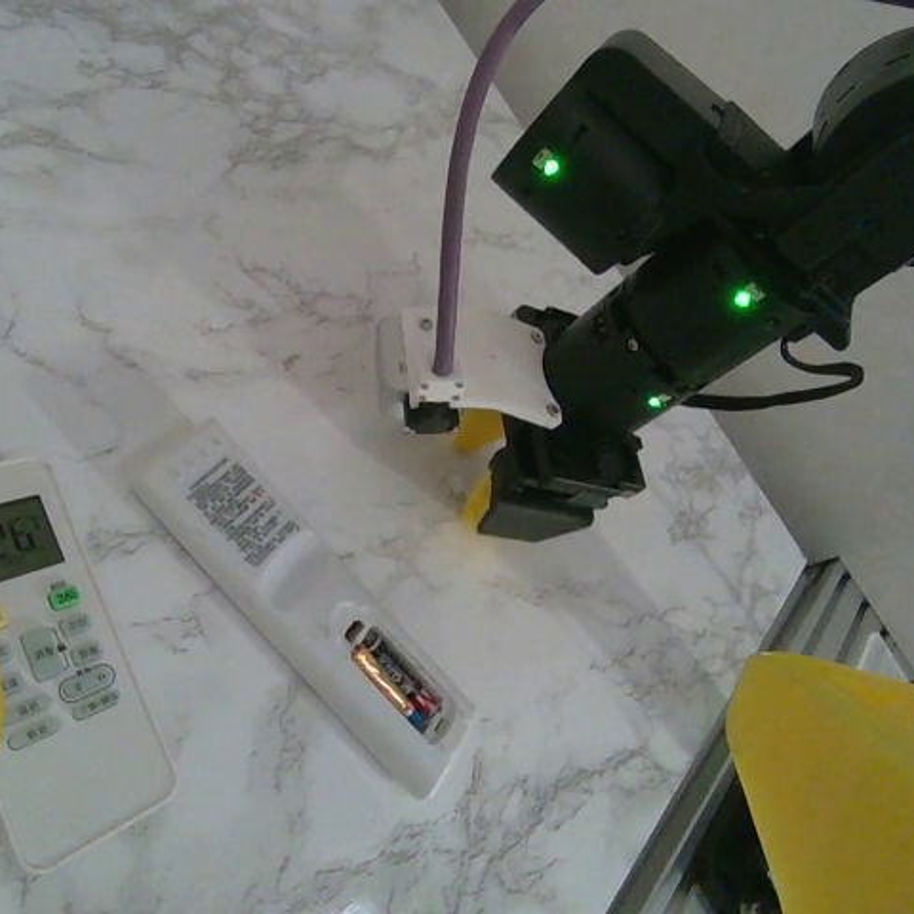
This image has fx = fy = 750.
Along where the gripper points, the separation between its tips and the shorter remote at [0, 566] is 12.8 centimetres.
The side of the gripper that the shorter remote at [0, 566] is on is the left.
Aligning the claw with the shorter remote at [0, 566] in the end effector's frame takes 12.4 centimetres to the left and 8.3 centimetres down.
